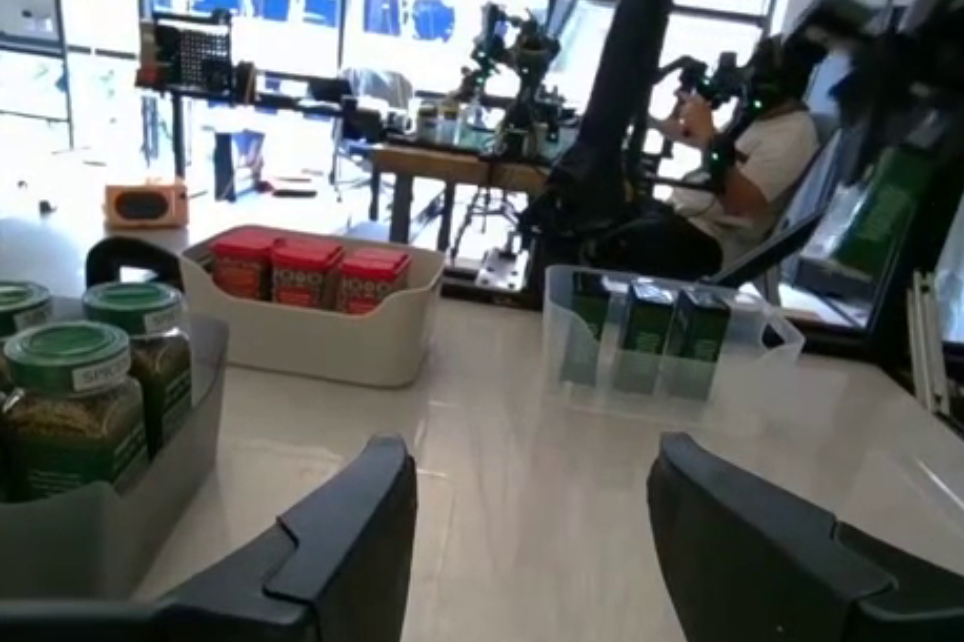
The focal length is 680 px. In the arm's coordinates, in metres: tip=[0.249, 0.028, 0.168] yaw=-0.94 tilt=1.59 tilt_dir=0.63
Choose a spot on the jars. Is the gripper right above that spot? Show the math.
Jars: at (9, 388)
Going straight down, the gripper lands: below the image
Error right in the image ≈ -0.200 m
Error up in the image ≈ 0.175 m
Image right, in the arm's axes = (cos(yaw), sin(yaw)) = (cos(-0.94), sin(-0.94)) = (0.590, -0.808)
Image up, in the arm's axes = (-sin(yaw), cos(yaw)) = (0.808, 0.590)
Move = error right · image right + error up · image up = -0.200 · (0.590, -0.808) + 0.175 · (0.808, 0.590) = (0.023, 0.265) m
New position = tip + move = (0.249, 0.028) + (0.023, 0.265) = (0.272, 0.293) m
Length of the move = √(0.023² + 0.265²) = 0.266 m
Lined up (within 0.02 m)? 0.266 ≥ 0.02, so no
